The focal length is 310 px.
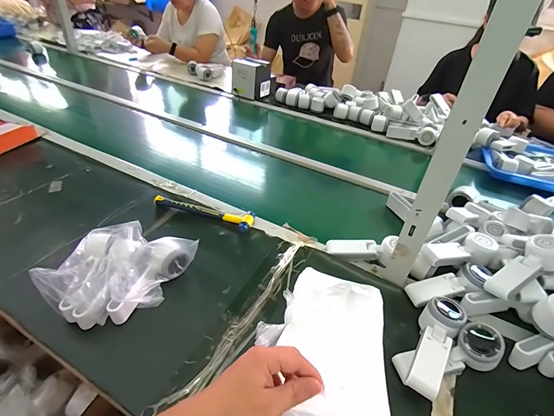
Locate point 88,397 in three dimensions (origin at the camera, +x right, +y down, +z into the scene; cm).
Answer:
(-35.1, 35.3, 58.6)

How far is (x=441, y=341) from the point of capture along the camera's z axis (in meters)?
0.482

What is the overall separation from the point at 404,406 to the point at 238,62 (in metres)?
1.292

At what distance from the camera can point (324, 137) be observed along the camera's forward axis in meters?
1.941

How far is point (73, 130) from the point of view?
1384mm

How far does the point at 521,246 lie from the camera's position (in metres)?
0.611

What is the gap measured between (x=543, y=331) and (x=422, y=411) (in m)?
0.249

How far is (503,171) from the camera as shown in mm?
982

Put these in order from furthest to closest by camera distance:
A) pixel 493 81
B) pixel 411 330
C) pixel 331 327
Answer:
pixel 411 330, pixel 331 327, pixel 493 81

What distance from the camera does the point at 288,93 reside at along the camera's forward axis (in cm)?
135.4

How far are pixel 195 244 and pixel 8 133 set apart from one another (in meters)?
0.750

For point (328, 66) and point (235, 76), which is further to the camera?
point (328, 66)

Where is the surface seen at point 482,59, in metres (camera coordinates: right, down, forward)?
(0.246, -0.178, 0.377)

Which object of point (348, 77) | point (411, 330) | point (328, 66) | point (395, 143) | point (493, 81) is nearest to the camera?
point (493, 81)

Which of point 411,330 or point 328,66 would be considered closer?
point 411,330

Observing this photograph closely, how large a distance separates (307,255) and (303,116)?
2.716ft

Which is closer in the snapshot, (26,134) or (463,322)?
(463,322)

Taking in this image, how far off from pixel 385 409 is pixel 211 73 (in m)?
1.588

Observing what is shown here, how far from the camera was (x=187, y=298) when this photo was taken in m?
0.574

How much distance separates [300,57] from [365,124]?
733 mm

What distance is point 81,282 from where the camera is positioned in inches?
20.09

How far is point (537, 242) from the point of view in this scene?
57.8cm

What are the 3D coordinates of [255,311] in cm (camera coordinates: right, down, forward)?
(-3.8, 18.1, 54.9)
